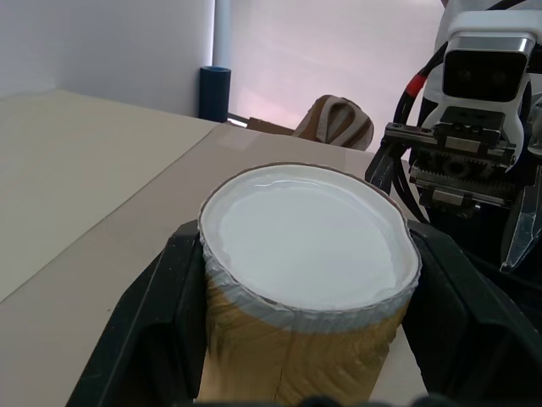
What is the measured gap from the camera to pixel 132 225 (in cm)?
36.7

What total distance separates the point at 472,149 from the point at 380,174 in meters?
0.055

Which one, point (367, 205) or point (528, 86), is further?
point (528, 86)

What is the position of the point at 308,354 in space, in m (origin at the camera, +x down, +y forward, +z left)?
(0.030, 0.068, -0.008)

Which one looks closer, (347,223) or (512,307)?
(512,307)

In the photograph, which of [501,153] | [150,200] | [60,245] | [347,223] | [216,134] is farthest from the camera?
[216,134]

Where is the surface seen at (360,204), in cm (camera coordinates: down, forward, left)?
(0.0, 9.5, -2.5)

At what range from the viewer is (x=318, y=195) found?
0.324 feet

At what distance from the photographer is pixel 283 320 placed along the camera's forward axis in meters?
0.064

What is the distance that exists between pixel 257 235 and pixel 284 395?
0.119 ft

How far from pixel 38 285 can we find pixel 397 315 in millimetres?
308

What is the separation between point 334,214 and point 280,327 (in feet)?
0.125

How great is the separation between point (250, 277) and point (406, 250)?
1.47 inches

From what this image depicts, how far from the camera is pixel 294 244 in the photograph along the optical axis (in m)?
0.080

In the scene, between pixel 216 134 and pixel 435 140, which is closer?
pixel 435 140

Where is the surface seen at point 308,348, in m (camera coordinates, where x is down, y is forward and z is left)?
(0.029, 0.067, -0.008)

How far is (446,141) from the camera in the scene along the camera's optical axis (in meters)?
0.194

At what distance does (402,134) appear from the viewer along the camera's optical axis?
0.666 ft

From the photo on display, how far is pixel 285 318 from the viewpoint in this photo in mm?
64

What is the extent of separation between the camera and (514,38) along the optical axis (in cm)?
16.8

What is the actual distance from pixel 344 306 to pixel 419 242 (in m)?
0.030

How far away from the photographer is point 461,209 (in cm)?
19.9

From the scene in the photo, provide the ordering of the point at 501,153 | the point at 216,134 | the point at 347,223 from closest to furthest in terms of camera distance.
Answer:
the point at 347,223 < the point at 501,153 < the point at 216,134
